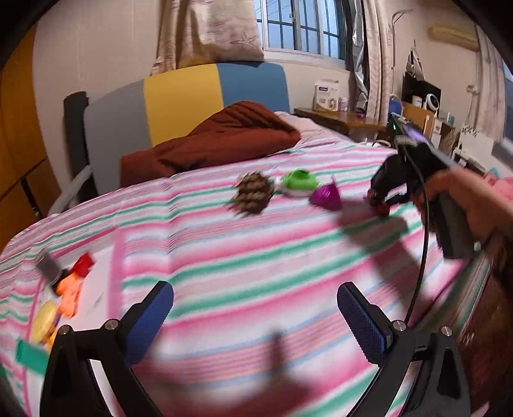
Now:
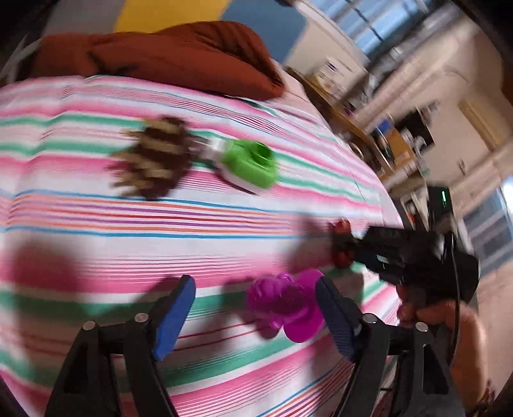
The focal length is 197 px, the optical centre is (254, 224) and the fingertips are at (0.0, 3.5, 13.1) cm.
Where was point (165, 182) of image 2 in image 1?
[263, 201]
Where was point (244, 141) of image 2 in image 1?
[291, 173]
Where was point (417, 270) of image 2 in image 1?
[411, 170]
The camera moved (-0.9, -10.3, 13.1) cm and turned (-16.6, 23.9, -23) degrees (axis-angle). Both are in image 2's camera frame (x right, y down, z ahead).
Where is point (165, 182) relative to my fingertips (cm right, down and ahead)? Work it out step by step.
In image 1: (263, 201)
Lens distortion: small
Without the rotation = (263, 201) rotated by (16.6, -23.9, 23) degrees = (199, 125)
Shift in y = 125 - 182 = -57 px
Pixels from centre = 125 - 224 = -99 px
Depth = (focal length · move down - pixels from centre · move ahead) / shift = (197 · (-10.3) - (-99) · 13.1) / (-57) = (-2029.1 - (-1296.9)) / (-57) = -732.2 / (-57) = 12.8 cm
Right of the camera ≈ -6.3 cm
Down from the camera ≈ -3.0 cm
Offset = (right, down, depth) - fingertips = (-6.3, -3.0, 12.8) - (0.0, 3.5, 13.1) = (-6.3, -6.5, -0.3) cm
Between the fingers? no
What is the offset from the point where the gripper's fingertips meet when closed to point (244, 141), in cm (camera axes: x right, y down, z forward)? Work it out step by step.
In image 1: (291, 173)
Lens distortion: too large to triangulate
Estimated depth ≈ 19.1 cm
Right of the camera ≈ -1.0 cm
Down from the camera ≈ -8.6 cm
Offset = (right, down, depth) - fingertips = (-1.0, -8.6, 19.1) - (0.0, 3.5, 13.1) = (-1.0, -12.1, 6.0) cm
Between the fingers? no
